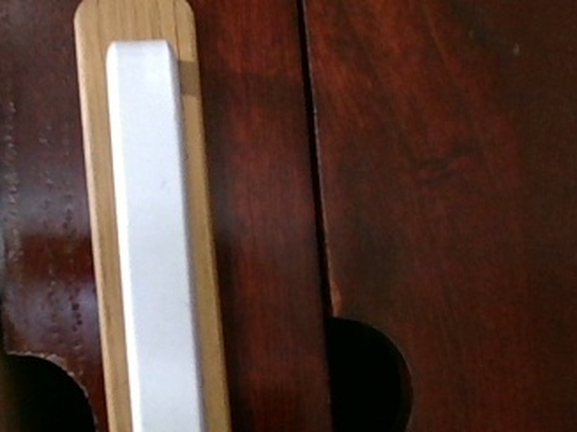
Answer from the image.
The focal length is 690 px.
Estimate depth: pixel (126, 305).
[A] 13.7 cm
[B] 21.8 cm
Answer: A
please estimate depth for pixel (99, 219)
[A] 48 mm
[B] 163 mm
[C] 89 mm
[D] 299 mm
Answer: B
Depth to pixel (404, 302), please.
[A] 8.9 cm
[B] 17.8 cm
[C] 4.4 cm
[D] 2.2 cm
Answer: B
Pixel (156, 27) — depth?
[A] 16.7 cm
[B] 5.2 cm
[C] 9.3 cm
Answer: A
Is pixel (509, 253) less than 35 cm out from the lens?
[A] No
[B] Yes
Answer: B
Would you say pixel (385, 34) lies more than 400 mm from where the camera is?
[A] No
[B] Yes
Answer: A
